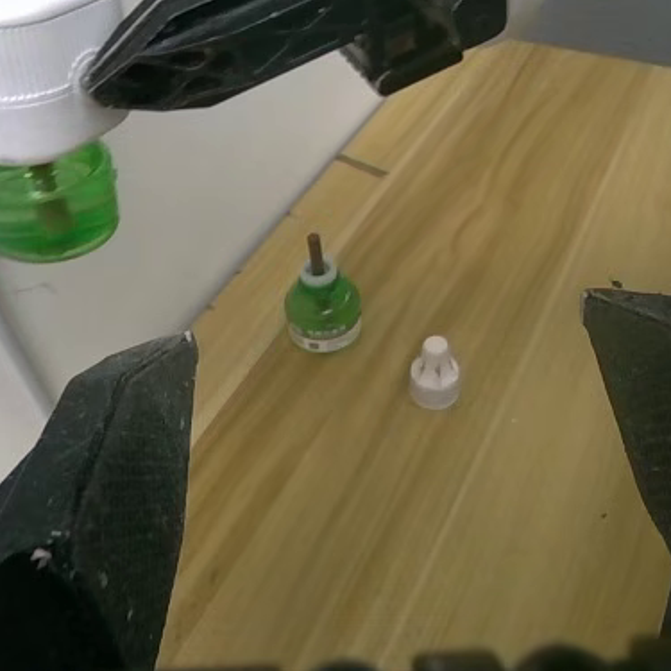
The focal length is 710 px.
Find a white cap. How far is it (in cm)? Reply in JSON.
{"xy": [433, 385], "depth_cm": 36.9}
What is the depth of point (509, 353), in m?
0.401
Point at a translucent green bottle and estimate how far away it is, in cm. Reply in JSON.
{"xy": [43, 213], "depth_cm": 19.3}
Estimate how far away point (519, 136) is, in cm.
54.7
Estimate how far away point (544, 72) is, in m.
0.611
